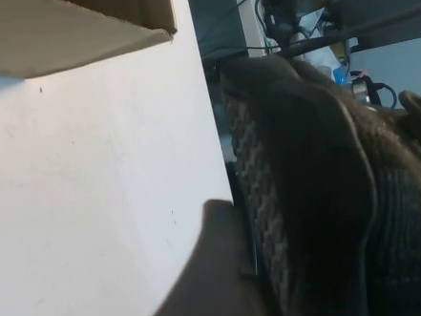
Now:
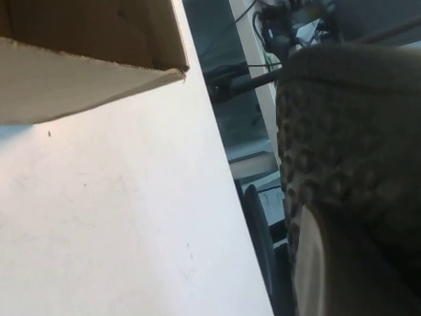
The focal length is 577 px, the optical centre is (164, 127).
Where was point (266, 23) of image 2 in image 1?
[269, 9]
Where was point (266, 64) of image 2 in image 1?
[265, 47]
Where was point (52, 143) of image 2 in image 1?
[42, 99]
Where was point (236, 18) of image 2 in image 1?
[238, 2]
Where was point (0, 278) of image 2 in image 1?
out of view
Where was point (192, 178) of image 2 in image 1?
[181, 149]
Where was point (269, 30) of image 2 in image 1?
[272, 16]
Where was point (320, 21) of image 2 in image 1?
[324, 11]
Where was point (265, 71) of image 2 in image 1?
[264, 53]
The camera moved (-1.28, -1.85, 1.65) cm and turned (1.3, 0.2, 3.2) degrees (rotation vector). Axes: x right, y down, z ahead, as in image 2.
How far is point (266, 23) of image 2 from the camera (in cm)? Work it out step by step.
In image 1: (269, 9)
Lens distortion: small
With the camera's turn undone = (269, 9) rotated by (-1.3, -0.2, -3.2) degrees = (260, 17)
Disparity in x = 260 - 266 = -6 px, too small to triangulate
Estimated depth ~ 136.1 cm
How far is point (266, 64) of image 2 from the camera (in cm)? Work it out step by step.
In image 1: (265, 47)
Lens distortion: small
With the camera's turn undone = (265, 47) rotated by (-1.3, -0.2, -3.2) degrees = (258, 55)
Disparity in y = 55 - 64 = -9 px, too small to triangulate
Estimated depth ~ 124.5 cm
